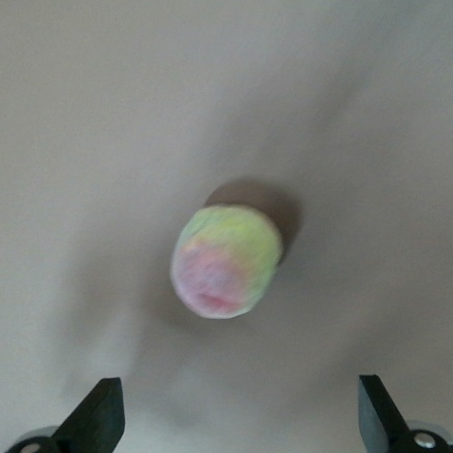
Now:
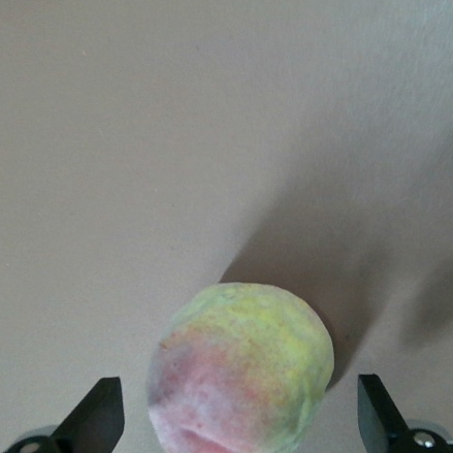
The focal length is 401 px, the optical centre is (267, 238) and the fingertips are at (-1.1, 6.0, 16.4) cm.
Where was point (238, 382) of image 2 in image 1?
[229, 266]
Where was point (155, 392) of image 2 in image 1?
[180, 275]
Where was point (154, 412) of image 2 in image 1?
[180, 285]
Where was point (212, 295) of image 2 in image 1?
[206, 216]
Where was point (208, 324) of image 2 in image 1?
[208, 235]
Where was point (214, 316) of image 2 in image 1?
[210, 230]
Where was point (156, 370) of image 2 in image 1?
[180, 263]
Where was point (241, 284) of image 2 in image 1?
[224, 206]
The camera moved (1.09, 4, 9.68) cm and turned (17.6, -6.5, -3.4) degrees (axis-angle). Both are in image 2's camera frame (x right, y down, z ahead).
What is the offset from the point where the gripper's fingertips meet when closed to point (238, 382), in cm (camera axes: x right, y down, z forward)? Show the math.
Match in image 1: (229, 266)
Lens distortion: small
Without the rotation = (229, 266) rotated by (-17.6, 6.5, 3.4) degrees = (268, 395)
Parallax in x = 268 − 238 = 30 px
Pixels from centre = 268 − 267 = 1 px
Depth = (focal length × move right − pixels from centre × move ahead) ÷ parallax = (401 × 1.09 − 1 × 9.68) ÷ 30 = (437.09 − 9.68) ÷ 30 = 427.41 ÷ 30 = 14.2 cm
Right of the camera = (x − centre x) × depth ÷ focal length = (238 − 267) × 14.2 ÷ 401 = -1.0 cm
Down from the camera = (y − centre y) × depth ÷ focal length = (382 − 238) × 14.2 ÷ 401 = 5.1 cm
Offset = (right, down, depth) − fingertips = (-1.0, 5.1, 14.2) − (-1.1, 6.0, 16.4) = (0.1, -0.9, -2.2) cm
Would closing now pinch that exact spot? maybe
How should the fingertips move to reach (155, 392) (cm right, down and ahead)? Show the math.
Match in image 1: (180, 275)
Lens distortion: small
Without the rotation = (180, 275) rotated by (-17.6, 6.5, 3.4) degrees = (216, 401)
Parallax in x = 216 − 155 = 61 px
Pixels from centre = 216 − 267 = -51 px
Depth = (focal length × move right − pixels from centre × move ahead) ÷ parallax = (401 × 1.09 − (-51) × 9.68) ÷ 61 = (437.09 − (-493.68)) ÷ 61 = 930.77 ÷ 61 = 15.3 cm
Right of the camera = (x − centre x) × depth ÷ focal length = (155 − 267) × 15.3 ÷ 401 = -4.3 cm
Down from the camera = (y − centre y) × depth ÷ focal length = (392 − 238) × 15.3 ÷ 401 = 5.9 cm
Offset = (right, down, depth) − fingertips = (-4.3, 5.9, 15.3) − (-1.1, 6.0, 16.4) = (-3.2, -0.1, -1.1) cm
Would closing now pinch that exact spot? maybe
